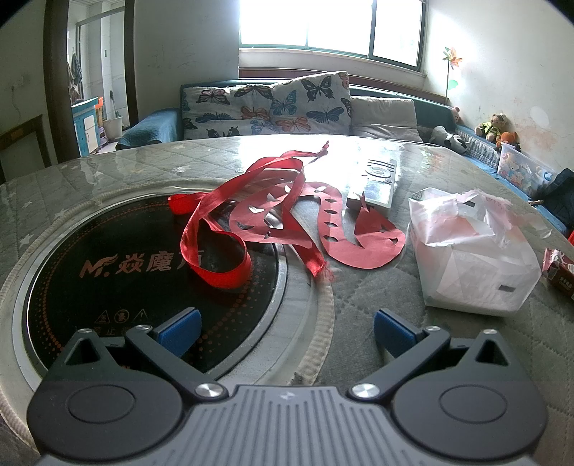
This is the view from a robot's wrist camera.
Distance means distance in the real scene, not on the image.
Between the spot at (416, 160) and the spot at (170, 106), the distance is 171.2 cm.
Between the spot at (74, 248) and the spot at (451, 216), the distance is 30.9 cm.
Between the spot at (388, 131) and the spot at (243, 129), the distance is 94.8 cm.
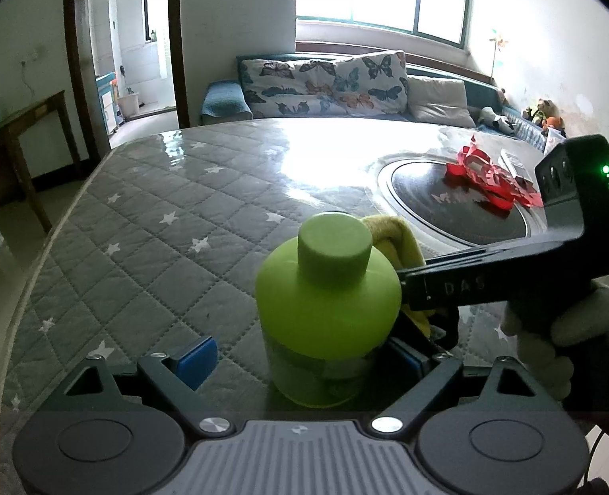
Between the spot at (109, 193) and the spot at (306, 355), the distance is 40.0 cm.
Between the spot at (364, 18) and the spot at (105, 142), the distance is 246.8 cm.
Between the spot at (168, 70) and the spot at (148, 193), the distance is 351.4 cm.
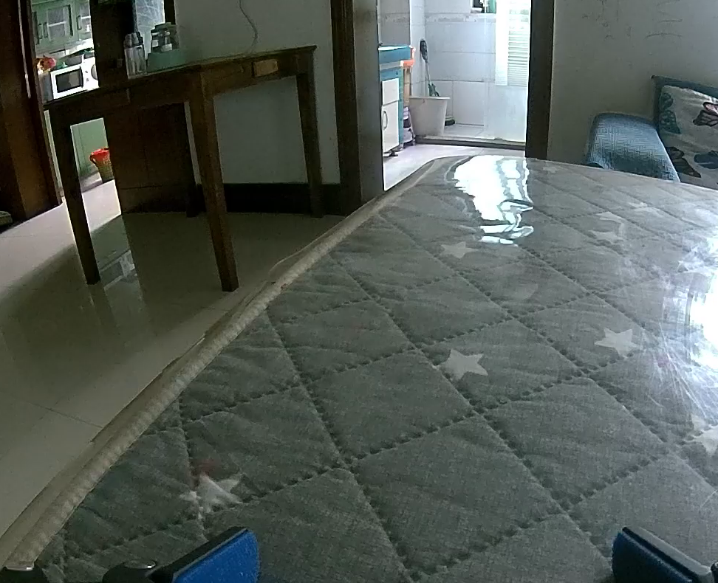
Between the spot at (37, 426) and the spot at (15, 444), the distance is 8.2 cm.
Between the spot at (84, 505) and the spot at (326, 284), the distance is 16.8 cm.
Between the spot at (336, 374) and the spot at (425, 349), the distance is 3.9 cm.
